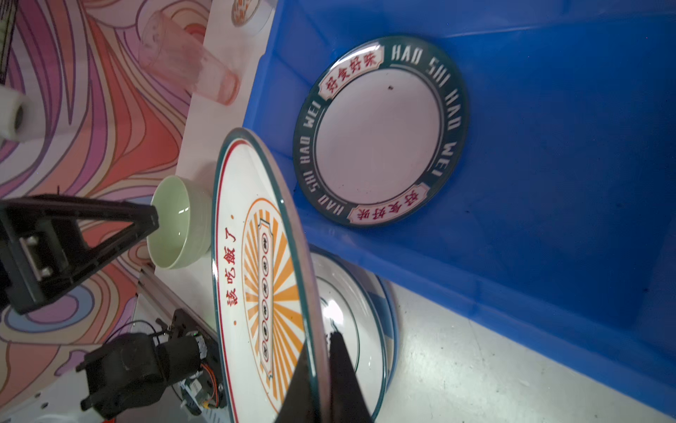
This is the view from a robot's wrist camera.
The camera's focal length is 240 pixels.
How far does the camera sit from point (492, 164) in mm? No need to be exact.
216 millimeters
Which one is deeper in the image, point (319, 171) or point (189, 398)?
Point (189, 398)
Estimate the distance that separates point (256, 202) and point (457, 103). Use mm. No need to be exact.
199 millimeters
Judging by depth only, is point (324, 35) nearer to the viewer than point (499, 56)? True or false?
False
